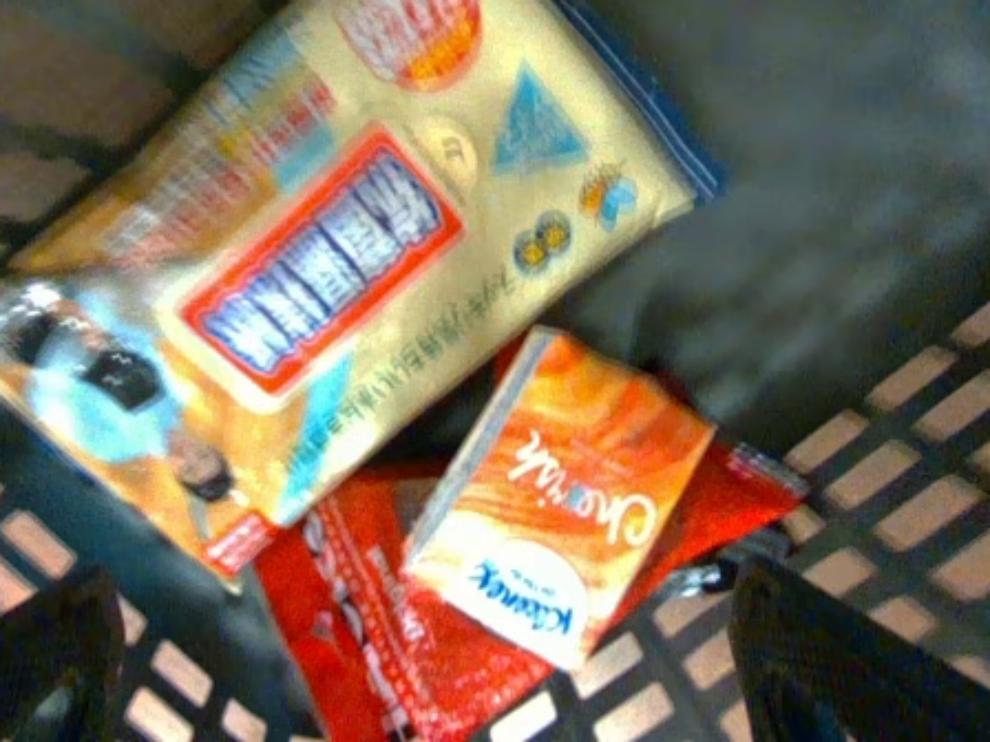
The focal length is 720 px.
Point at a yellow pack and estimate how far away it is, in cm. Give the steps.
Position in the image: (432, 149)
Edge pixels: (82, 462), (591, 17)
Span in the image = √((591 - 82)² + (462 - 17)²) = 676 px
Actual span ≈ 21.2 cm
Depth = focal length · actual span / span in the image = 720 · 21.2 / 676 = 22.6 cm
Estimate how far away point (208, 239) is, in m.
0.211
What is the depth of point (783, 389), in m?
0.270
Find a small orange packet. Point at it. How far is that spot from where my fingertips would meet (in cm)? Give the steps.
Where the fingertips would meet: pixel (424, 600), depth ≈ 9.5 cm
Small orange packet: pixel (540, 528), depth ≈ 18.1 cm
Ahead = object depth - fingertip depth = 18.1 - 9.5 = 8.6 cm
Right of the fingertips ≈ 2.8 cm
Down from the fingertips ≈ 1.2 cm
Total distance = √(ahead² + right² + down²) = √(8.6² + 2.8² + 1.2²) = 9.1 cm
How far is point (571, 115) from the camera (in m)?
0.218
